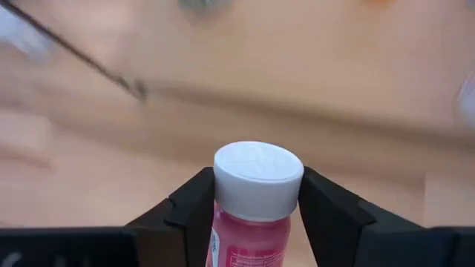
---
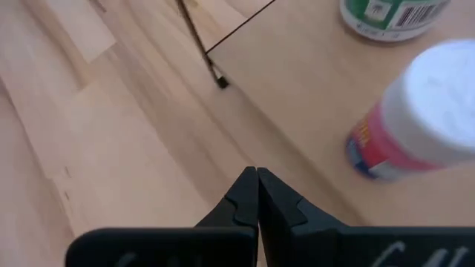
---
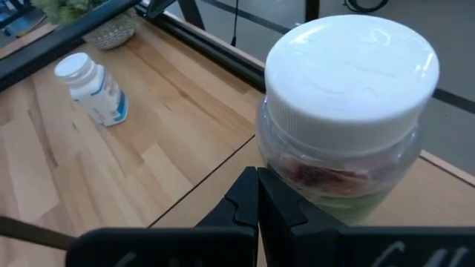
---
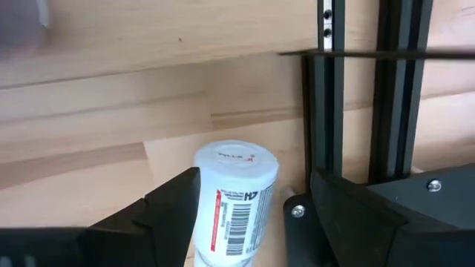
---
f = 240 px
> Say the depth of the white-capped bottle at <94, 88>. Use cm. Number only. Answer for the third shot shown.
26.9
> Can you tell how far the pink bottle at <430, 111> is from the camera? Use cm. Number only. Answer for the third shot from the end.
7.7
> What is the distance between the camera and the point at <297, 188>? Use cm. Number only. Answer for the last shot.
19.6
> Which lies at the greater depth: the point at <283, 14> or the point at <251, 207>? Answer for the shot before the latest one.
point at <283, 14>
